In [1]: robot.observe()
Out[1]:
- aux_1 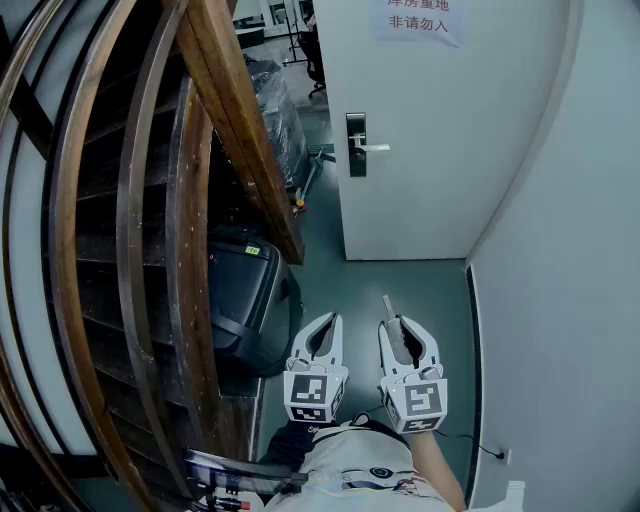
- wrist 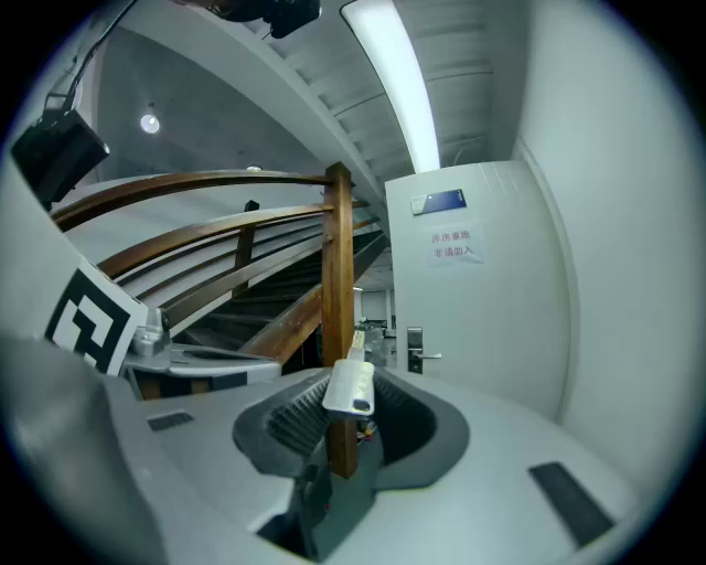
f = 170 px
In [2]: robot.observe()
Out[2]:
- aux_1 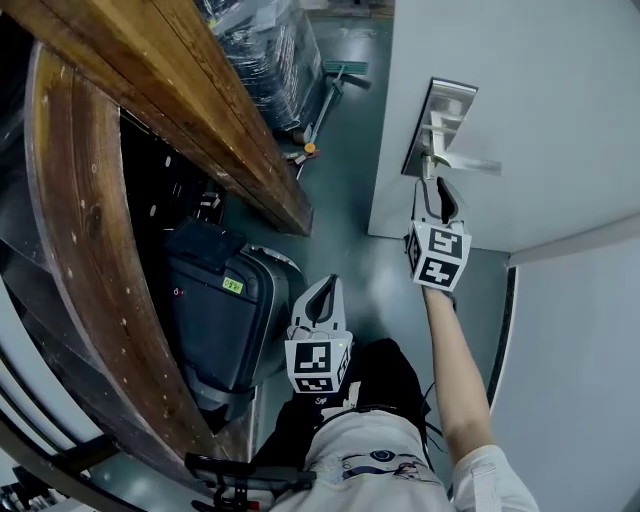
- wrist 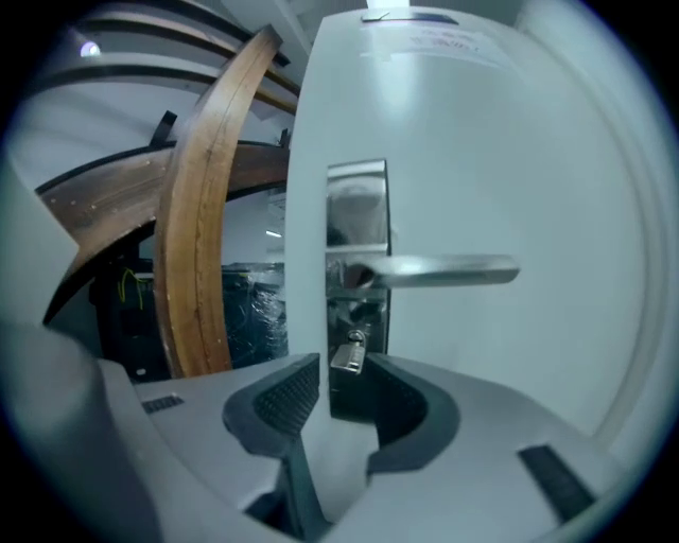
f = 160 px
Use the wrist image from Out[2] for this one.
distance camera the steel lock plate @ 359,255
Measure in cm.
Roughly 14.9 cm.
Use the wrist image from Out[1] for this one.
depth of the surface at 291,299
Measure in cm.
Roughly 100.0 cm.
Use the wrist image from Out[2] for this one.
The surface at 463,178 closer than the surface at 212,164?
Yes.
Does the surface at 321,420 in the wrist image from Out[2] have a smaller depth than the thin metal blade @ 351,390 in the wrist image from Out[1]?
No.
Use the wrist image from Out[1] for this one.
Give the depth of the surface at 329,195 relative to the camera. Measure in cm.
Roughly 108.4 cm.
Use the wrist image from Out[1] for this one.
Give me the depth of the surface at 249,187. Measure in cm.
Roughly 186.5 cm.
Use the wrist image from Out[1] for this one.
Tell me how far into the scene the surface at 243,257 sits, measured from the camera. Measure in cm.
Roughly 171.9 cm.
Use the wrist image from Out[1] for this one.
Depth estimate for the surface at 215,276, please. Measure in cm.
Roughly 148.8 cm.
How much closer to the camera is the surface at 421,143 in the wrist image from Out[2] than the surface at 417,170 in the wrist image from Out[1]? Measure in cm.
92.5 cm.
